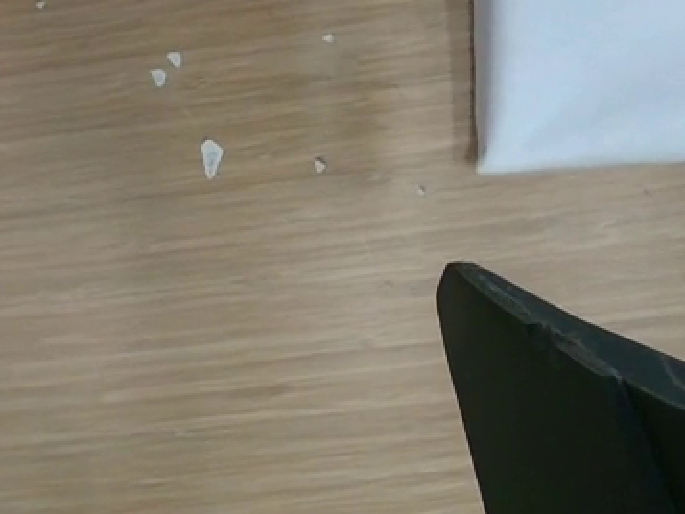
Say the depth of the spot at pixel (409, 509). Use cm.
The camera is separated from the spot at pixel (409, 509) by 36.6 cm.
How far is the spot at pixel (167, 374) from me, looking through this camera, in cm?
In this image, the depth of the spot at pixel (167, 374) is roughly 34.3 cm.
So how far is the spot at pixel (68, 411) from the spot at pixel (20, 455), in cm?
Between the spot at pixel (68, 411) and the spot at pixel (20, 455), the distance is 3.3 cm.
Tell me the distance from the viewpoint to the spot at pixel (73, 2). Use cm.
From where the picture was taken, the spot at pixel (73, 2) is about 29.9 cm away.
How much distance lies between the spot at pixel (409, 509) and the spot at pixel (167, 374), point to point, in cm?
Measured point to point, the spot at pixel (409, 509) and the spot at pixel (167, 374) are 12.7 cm apart.
